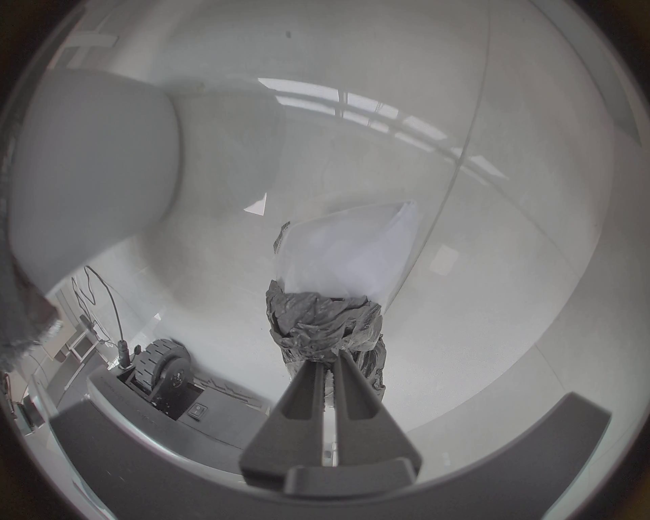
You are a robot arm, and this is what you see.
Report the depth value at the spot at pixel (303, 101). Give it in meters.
0.120 m.

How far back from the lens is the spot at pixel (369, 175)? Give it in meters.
0.146 m.

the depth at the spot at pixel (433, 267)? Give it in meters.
0.179 m.

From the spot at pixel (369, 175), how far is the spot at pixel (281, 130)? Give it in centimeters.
9.0 cm.

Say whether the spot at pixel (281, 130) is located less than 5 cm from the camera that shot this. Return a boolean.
False

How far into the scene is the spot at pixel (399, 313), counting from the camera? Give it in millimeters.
210 mm.

